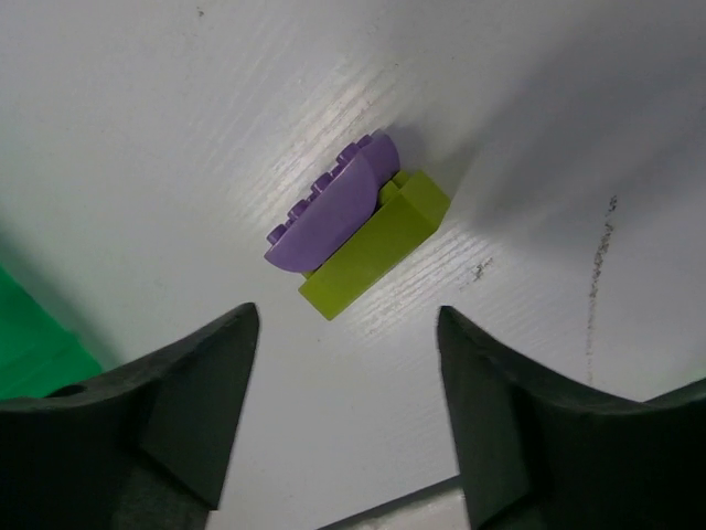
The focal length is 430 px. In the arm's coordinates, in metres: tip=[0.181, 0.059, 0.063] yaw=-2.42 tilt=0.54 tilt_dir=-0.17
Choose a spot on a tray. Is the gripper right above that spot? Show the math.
Tray: at (33, 353)
Going straight down, the gripper lands at: (367, 287)
Error right in the image: about -0.230 m
Error up in the image: about -0.095 m
Image right, in the arm's axes = (cos(yaw), sin(yaw)) = (cos(-2.42), sin(-2.42)) = (-0.751, -0.661)
Image up, in the arm's axes = (-sin(yaw), cos(yaw)) = (0.661, -0.751)
Move = error right * image right + error up * image up = -0.230 * (-0.751, -0.661) + (-0.095) * (0.661, -0.751) = (0.110, 0.223) m
Target = tip + move = (0.181, 0.059) + (0.110, 0.223) = (0.291, 0.282) m
Length of the move = sqrt(0.110^2 + 0.223^2) = 0.249 m
Lined up (within 0.02 m)? 0.249 >= 0.02, so no
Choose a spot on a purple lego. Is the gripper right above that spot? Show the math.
Purple lego: at (332, 211)
Going straight down, the gripper lands at: (367, 287)
Error right in the image: about -0.013 m
Error up in the image: about 0.029 m
Image right, in the arm's axes = (cos(yaw), sin(yaw)) = (cos(-2.42), sin(-2.42)) = (-0.751, -0.661)
Image up, in the arm's axes = (-sin(yaw), cos(yaw)) = (0.661, -0.751)
Move = error right * image right + error up * image up = -0.013 * (-0.751, -0.661) + 0.029 * (0.661, -0.751) = (0.029, -0.013) m
Target = tip + move = (0.181, 0.059) + (0.029, -0.013) = (0.210, 0.046) m
Length of the move = sqrt(0.029^2 + (-0.013)^2) = 0.032 m
Lined up (within 0.02 m)? 0.032 >= 0.02, so no
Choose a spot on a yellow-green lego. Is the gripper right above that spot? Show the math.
Yellow-green lego: at (375, 244)
Going straight down, the gripper lands at: (367, 287)
Error right in the image: about 0.002 m
Error up in the image: about 0.018 m
Image right, in the arm's axes = (cos(yaw), sin(yaw)) = (cos(-2.42), sin(-2.42)) = (-0.751, -0.661)
Image up, in the arm's axes = (-sin(yaw), cos(yaw)) = (0.661, -0.751)
Move = error right * image right + error up * image up = 0.002 * (-0.751, -0.661) + 0.018 * (0.661, -0.751) = (0.010, -0.015) m
Target = tip + move = (0.181, 0.059) + (0.010, -0.015) = (0.191, 0.044) m
Length of the move = sqrt(0.010^2 + (-0.015)^2) = 0.018 m
Lined up (within 0.02 m)? 0.018 < 0.02, so yes
